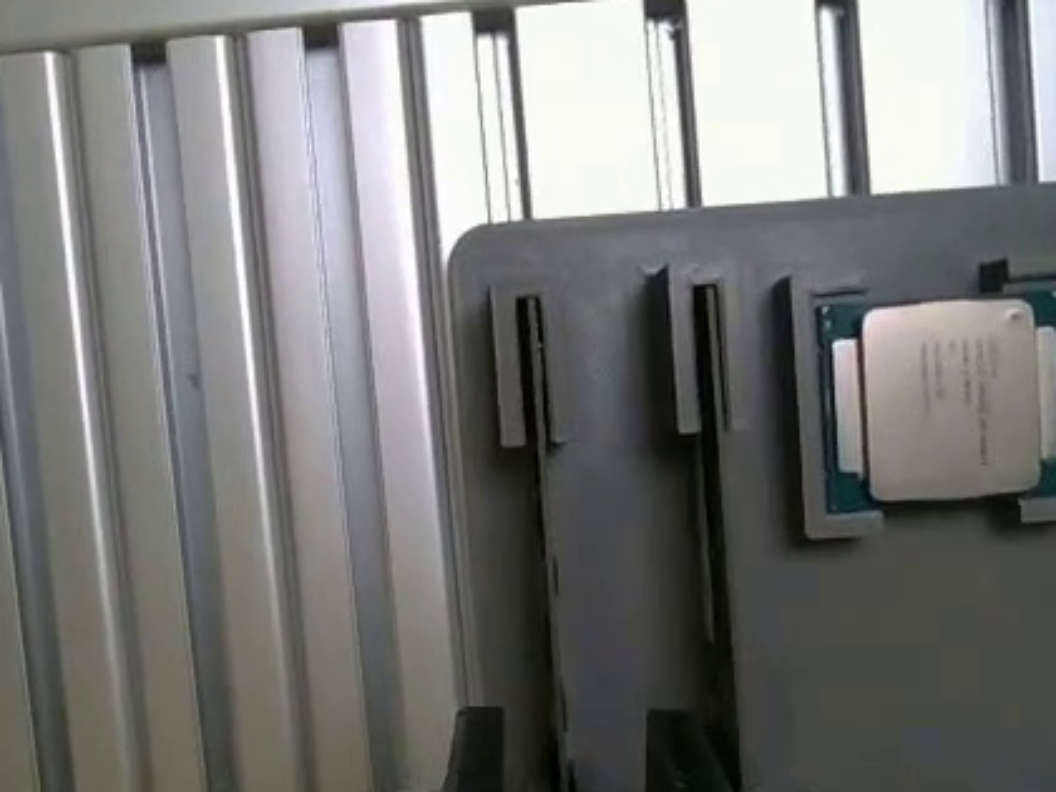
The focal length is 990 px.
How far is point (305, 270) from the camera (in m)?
0.237
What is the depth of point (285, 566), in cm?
24.0
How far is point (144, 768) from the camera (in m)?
0.242
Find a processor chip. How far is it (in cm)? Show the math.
Location: (946, 368)
Edge pixels: (951, 303), (958, 499)
Span in the image = √((958 - 951)² + (499 - 303)²) = 196 px
True span ≈ 4.2 cm
Depth = focal length · true span / span in the image = 990 · 4.2 / 196 = 21.2 cm
